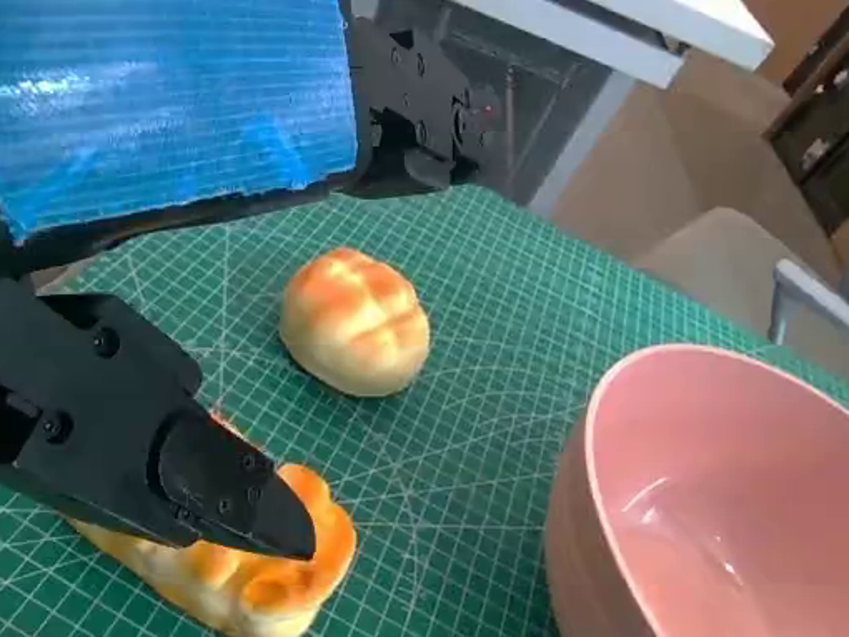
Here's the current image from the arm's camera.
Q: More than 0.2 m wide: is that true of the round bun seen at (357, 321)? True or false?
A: False
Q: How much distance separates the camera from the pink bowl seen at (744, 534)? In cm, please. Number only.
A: 32.4
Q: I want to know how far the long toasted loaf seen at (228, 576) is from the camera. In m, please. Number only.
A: 0.214
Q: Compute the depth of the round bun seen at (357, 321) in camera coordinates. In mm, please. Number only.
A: 306
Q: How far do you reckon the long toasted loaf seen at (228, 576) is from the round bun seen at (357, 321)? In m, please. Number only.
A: 0.129
